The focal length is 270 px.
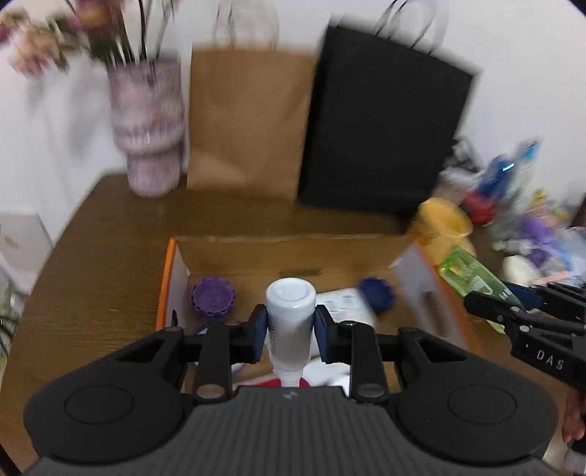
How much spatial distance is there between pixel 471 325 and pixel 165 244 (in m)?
0.487

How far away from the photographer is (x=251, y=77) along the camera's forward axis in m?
0.369

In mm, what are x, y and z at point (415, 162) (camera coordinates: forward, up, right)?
(432, 145, 219)

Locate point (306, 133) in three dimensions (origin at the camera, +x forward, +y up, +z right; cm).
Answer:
(42.7, 18.3, 2.4)

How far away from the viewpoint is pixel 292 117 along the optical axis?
40.9cm

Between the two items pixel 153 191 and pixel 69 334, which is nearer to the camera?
pixel 69 334

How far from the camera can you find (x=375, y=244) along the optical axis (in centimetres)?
36.5

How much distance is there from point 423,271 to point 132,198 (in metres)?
0.496

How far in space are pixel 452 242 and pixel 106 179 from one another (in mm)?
665

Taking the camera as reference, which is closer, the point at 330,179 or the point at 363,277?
the point at 363,277

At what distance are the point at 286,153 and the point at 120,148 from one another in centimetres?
28.5

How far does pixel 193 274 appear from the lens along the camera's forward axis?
33.9 centimetres

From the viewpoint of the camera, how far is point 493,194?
54.7 cm

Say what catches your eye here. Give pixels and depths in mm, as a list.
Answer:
- white bottle (290, 322): 129 mm
- flower vase (150, 124): 348 mm
- open cardboard box (293, 249): 345 mm
- black paper bag (385, 128): 390 mm
- brown paper bag (249, 121): 413 mm
- purple toothed lid (212, 296): 302 mm

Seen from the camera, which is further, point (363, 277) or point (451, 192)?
point (451, 192)

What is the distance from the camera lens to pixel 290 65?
1.173ft

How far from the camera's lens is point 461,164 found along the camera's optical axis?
1.488 ft

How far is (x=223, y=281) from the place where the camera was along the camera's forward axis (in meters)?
0.318
